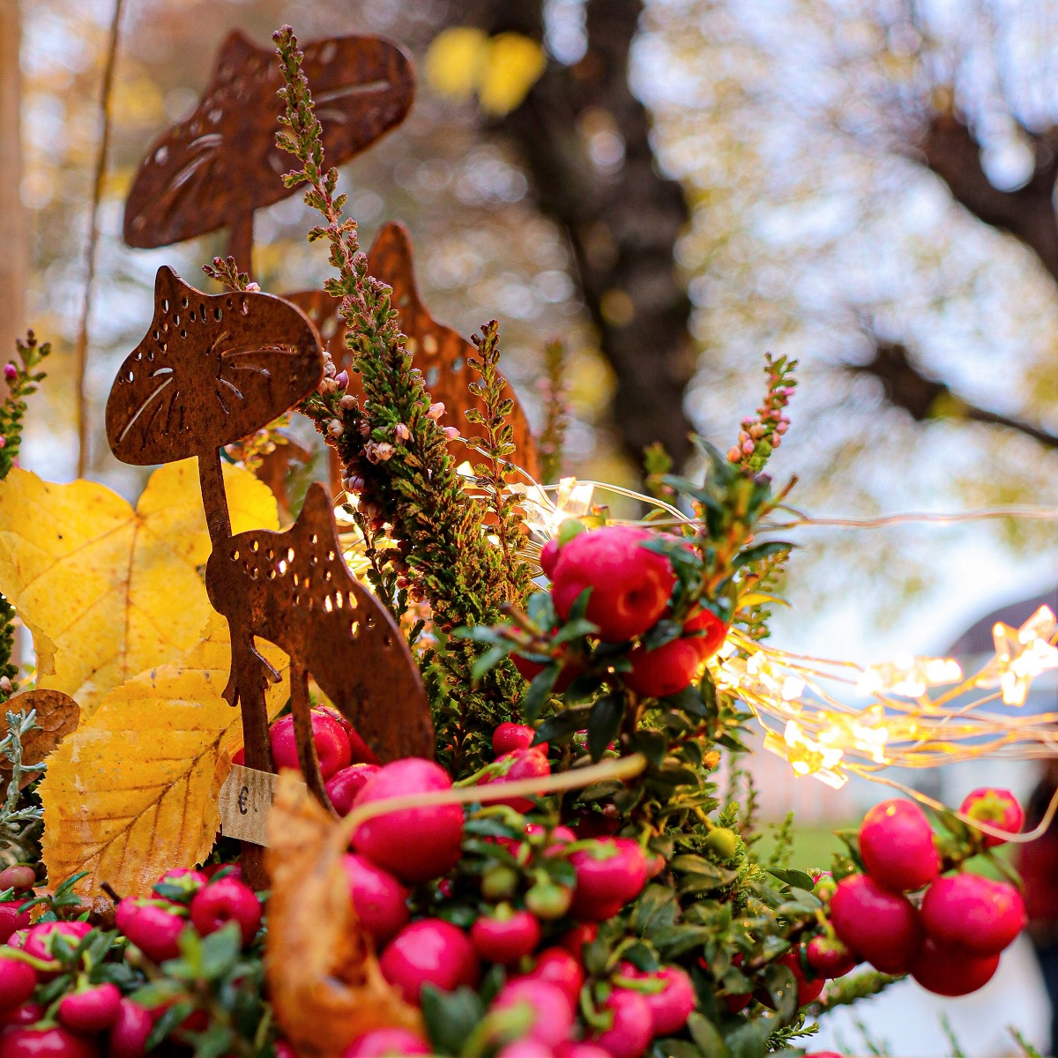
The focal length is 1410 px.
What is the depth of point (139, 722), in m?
0.16
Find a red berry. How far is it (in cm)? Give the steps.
Location: (411, 826)
Opposite edges: (398, 761), (421, 880)
Size in pixels = √((421 - 398)² + (880 - 761)²) = 121 px
Actual size ≈ 1.1 cm
Depth = focal length × actual size / size in pixels = 1410 × 1.1 / 121 = 12.8 cm
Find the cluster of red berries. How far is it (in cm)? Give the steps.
Location: (625, 607)
Opposite edges: (560, 534), (693, 678)
Size in pixels = √((693 - 560)² + (678 - 534)²) = 196 px
Actual size ≈ 1.9 cm
Depth = focal length × actual size / size in pixels = 1410 × 1.9 / 196 = 13.7 cm
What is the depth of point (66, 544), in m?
0.18
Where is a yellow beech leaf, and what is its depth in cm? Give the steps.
Location: (147, 771)
Opposite edges: (56, 883), (257, 640)
Size in pixels = √((257 - 56)² + (883 - 640)²) = 315 px
Actual size ≈ 3.6 cm
Depth = focal length × actual size / size in pixels = 1410 × 3.6 / 315 = 16.1 cm
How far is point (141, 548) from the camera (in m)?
0.18
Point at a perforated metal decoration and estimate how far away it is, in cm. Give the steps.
Location: (212, 411)
Opposite edges: (165, 271), (322, 795)
Size in pixels = √((322 - 165)² + (795 - 271)²) = 547 px
Actual size ≈ 6.0 cm
Depth = focal length × actual size / size in pixels = 1410 × 6.0 / 547 = 15.5 cm
